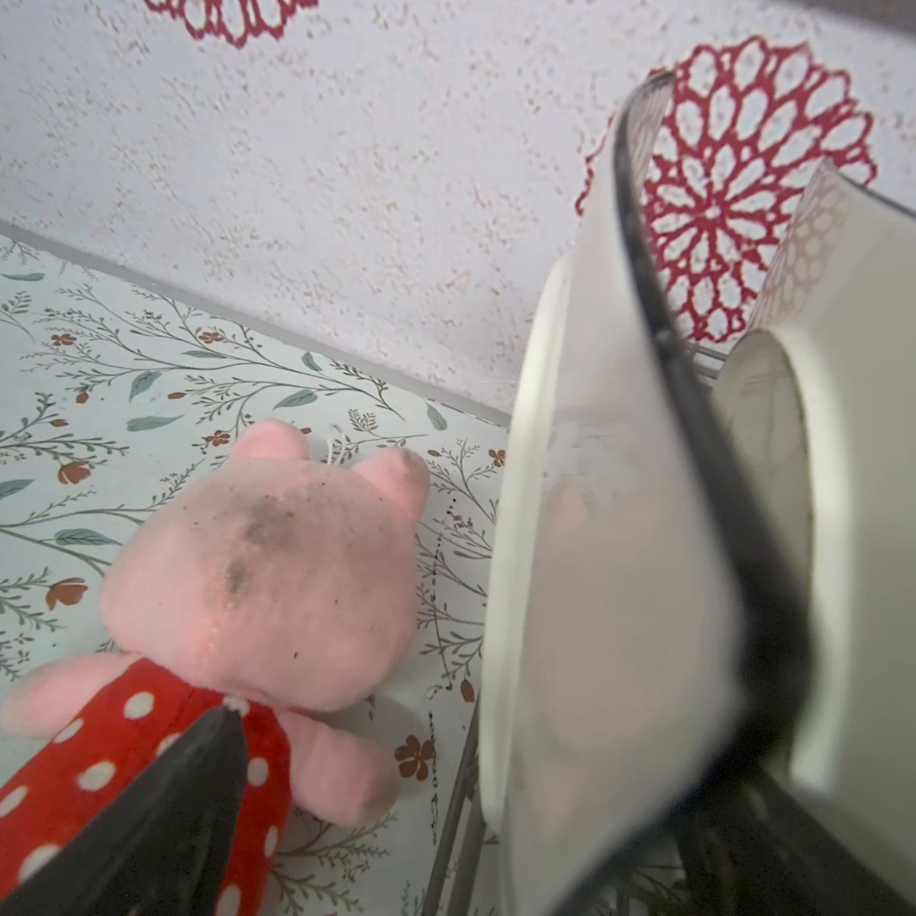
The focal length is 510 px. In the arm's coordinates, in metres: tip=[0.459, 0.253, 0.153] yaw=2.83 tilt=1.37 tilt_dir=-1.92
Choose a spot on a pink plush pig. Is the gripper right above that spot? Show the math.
Pink plush pig: pixel (259, 586)
Spot straight below the gripper: below the picture
Offset right in the picture ≈ -0.054 m
Offset up in the picture ≈ 0.063 m
Picture right, in the arm's axes = (cos(yaw), sin(yaw)) = (cos(2.83), sin(2.83)) = (-0.952, 0.307)
Picture up, in the arm's axes = (-sin(yaw), cos(yaw)) = (-0.307, -0.952)
Move = offset right × picture right + offset up × picture up = -0.054 × (-0.952, 0.307) + 0.063 × (-0.307, -0.952) = (0.032, -0.077) m
New position = tip + move = (0.459, 0.253) + (0.032, -0.077) = (0.491, 0.176) m
Length of the move = √(0.032² + (-0.077)²) = 0.083 m
Lined up (within 0.02 m)? 0.083 ≥ 0.02, so no
